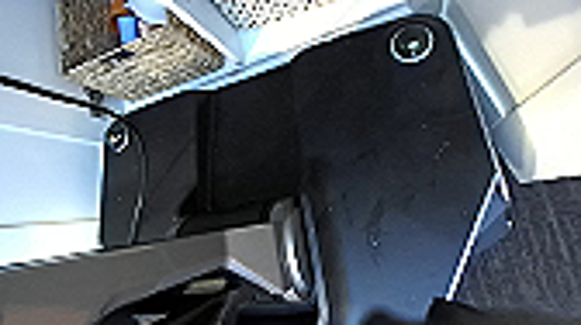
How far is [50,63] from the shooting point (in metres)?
0.68

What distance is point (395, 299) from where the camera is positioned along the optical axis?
1.169ft

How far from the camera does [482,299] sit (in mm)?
581

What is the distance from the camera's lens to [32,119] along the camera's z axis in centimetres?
62.3

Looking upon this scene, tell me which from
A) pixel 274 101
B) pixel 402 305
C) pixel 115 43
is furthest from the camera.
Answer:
pixel 115 43

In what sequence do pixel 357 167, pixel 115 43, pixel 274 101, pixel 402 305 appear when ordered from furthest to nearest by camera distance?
pixel 115 43 > pixel 274 101 > pixel 357 167 > pixel 402 305

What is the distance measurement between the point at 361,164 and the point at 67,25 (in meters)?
0.74

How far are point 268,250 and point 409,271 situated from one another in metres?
0.18

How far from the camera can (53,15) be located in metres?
0.71

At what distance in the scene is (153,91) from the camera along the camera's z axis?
786 millimetres

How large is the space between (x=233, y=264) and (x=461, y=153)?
299 mm

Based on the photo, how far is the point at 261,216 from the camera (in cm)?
36.0

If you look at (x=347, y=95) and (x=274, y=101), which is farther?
(x=274, y=101)

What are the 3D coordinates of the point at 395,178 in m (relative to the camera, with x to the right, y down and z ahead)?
(0.147, 0.017, 0.389)

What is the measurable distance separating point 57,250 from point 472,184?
2.447ft

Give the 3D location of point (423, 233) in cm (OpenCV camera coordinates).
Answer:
(17.0, 8.2, 36.3)

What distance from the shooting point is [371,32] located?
1.458 ft

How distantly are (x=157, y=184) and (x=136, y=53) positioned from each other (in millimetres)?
291

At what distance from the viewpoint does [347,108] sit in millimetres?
435

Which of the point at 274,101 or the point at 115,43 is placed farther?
the point at 115,43

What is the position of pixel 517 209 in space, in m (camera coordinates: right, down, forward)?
(0.452, 0.085, 0.576)

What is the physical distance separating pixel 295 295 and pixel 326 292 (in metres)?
0.06

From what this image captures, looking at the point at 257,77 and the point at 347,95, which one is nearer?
the point at 347,95
